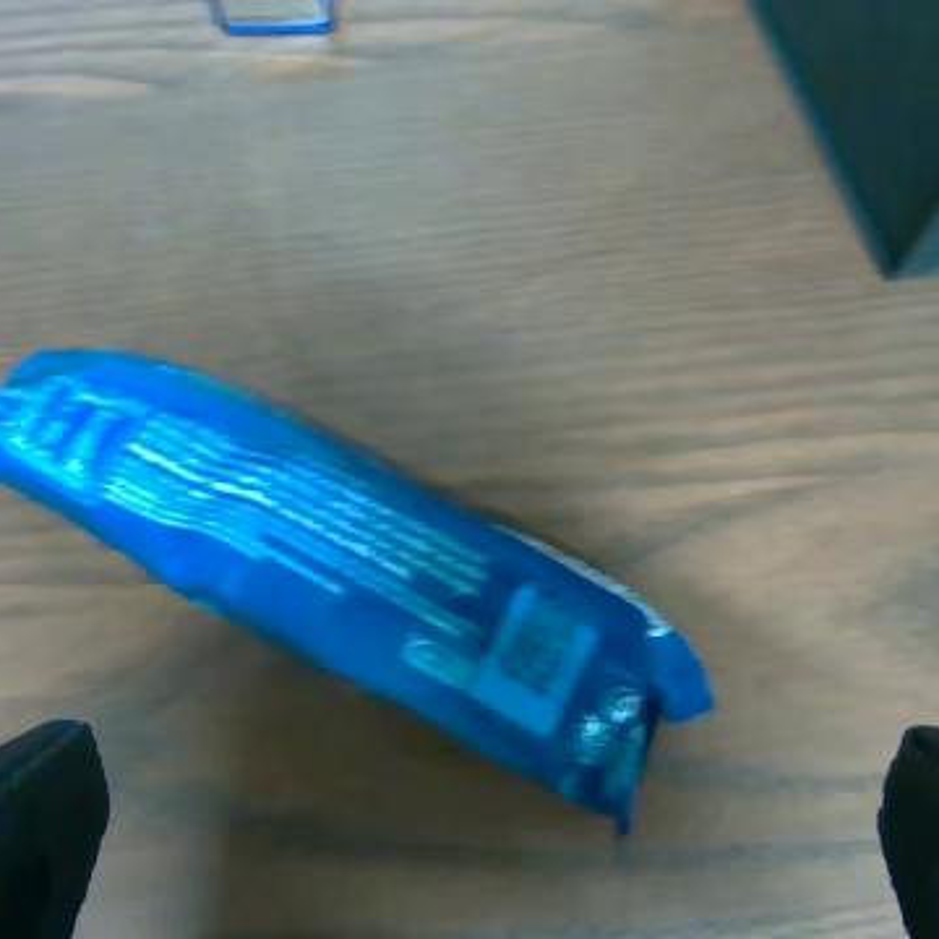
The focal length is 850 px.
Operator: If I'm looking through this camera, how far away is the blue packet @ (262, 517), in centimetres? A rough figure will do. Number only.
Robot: 17
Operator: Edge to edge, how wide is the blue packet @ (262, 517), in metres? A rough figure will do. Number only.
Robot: 0.04
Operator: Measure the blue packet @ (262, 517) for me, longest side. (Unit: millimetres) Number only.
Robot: 155
